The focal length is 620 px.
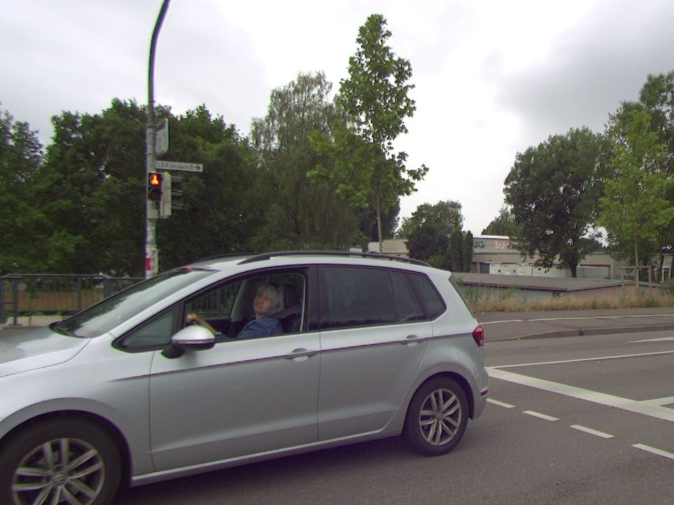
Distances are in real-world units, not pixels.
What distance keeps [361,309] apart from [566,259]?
50068 millimetres

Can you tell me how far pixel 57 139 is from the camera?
132 feet

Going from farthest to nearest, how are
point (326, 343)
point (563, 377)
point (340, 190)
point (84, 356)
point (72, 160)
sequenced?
point (72, 160)
point (340, 190)
point (563, 377)
point (326, 343)
point (84, 356)

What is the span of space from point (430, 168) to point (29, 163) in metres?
32.3

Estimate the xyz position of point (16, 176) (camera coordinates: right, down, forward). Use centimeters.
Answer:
(-1747, -398, 3713)

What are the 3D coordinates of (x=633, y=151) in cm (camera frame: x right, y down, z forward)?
(1160, -383, 2316)

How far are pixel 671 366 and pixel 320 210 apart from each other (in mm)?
32773

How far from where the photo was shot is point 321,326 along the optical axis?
4.76 metres

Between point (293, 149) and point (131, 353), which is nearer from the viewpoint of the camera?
point (131, 353)

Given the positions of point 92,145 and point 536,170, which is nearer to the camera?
point 92,145

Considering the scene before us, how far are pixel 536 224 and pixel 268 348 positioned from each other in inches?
1964

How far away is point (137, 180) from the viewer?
4213cm

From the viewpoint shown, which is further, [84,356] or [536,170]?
[536,170]

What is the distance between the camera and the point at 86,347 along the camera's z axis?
3946mm

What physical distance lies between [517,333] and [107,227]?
2881cm

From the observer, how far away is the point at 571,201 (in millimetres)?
49545

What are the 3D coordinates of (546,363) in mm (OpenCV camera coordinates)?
(3367, 1717, 9582)

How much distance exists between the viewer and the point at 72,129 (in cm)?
3976

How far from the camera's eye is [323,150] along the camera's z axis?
18715mm

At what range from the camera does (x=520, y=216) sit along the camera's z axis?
53813 millimetres

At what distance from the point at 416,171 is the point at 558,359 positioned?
31.7 feet

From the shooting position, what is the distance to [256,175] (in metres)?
46.2

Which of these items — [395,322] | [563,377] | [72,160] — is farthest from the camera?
[72,160]
